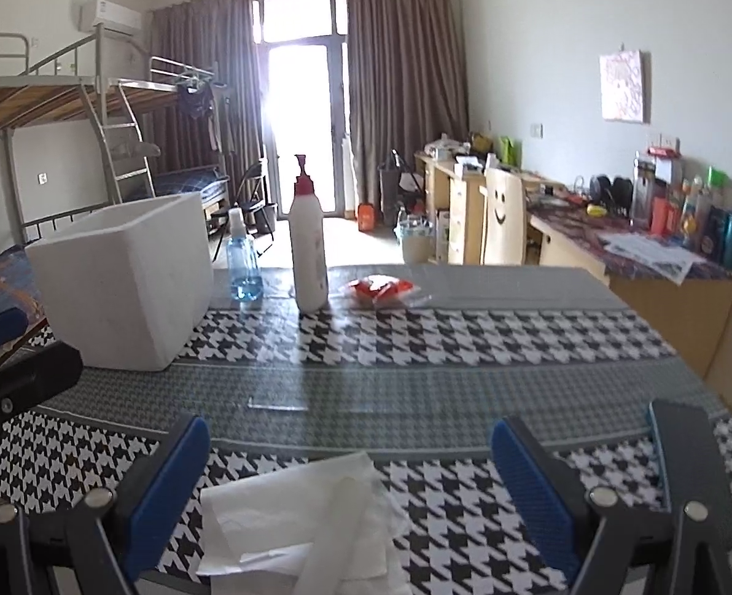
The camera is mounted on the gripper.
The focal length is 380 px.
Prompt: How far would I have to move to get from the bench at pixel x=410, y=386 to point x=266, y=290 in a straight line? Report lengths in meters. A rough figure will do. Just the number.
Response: 0.29

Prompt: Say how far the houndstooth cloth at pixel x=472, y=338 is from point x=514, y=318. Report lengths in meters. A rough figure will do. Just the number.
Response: 0.08

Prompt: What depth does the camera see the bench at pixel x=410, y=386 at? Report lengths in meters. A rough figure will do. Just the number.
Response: 0.34

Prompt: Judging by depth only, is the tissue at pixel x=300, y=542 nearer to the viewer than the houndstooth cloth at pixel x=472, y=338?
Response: yes

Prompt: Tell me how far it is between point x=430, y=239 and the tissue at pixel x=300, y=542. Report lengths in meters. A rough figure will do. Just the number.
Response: 2.60

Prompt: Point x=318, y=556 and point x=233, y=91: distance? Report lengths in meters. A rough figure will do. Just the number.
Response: 4.05

